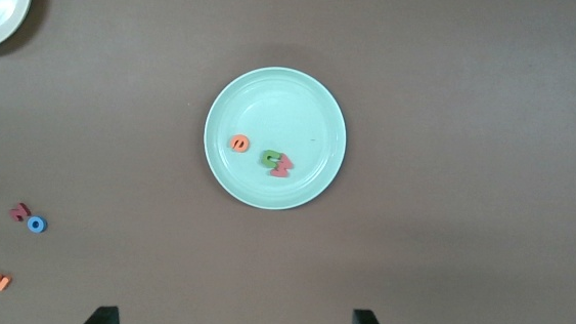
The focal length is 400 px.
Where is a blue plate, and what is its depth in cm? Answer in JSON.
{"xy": [286, 113], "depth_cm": 56.9}
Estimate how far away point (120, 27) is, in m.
0.564
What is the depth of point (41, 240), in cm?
61.3
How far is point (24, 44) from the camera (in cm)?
57.2
